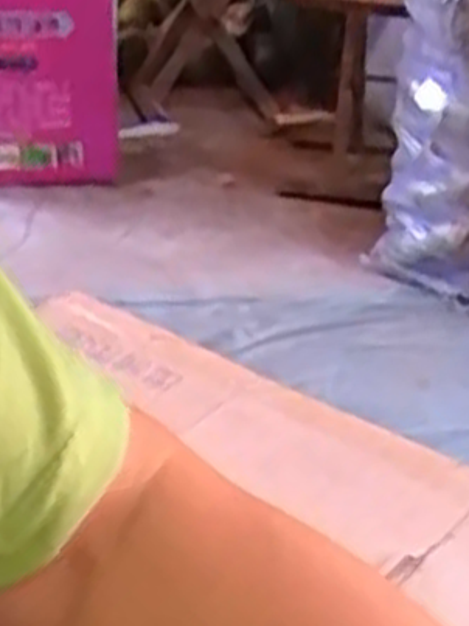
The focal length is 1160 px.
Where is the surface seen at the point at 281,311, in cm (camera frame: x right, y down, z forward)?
(6.4, -0.1, 155.9)

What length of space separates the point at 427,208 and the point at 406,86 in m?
0.174

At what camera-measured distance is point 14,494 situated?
1.000 feet

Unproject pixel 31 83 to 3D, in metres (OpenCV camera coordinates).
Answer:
(-0.296, -0.335, 1.818)

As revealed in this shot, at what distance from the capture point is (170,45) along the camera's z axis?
2.317m

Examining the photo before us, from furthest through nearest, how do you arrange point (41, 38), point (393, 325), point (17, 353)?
point (41, 38) → point (393, 325) → point (17, 353)

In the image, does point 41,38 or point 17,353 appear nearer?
point 17,353

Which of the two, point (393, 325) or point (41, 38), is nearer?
point (393, 325)

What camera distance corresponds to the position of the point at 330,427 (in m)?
1.271

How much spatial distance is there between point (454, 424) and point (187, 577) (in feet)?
3.550

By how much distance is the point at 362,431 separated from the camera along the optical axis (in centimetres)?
124.3

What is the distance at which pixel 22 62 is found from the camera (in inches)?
71.21

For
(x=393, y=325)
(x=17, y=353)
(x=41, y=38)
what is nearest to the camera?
(x=17, y=353)

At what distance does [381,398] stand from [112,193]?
26.90 inches

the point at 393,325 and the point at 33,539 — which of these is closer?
the point at 33,539

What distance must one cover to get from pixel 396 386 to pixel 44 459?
44.44 inches

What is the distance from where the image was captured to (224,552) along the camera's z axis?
12.70 inches

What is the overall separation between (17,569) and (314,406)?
3.252ft

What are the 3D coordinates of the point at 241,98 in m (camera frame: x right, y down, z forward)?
(0.018, -0.419, 2.373)

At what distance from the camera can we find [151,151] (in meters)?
1.982

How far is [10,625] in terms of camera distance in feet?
1.111

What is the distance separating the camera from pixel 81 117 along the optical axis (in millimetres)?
1862

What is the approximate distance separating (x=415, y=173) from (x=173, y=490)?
1.252m
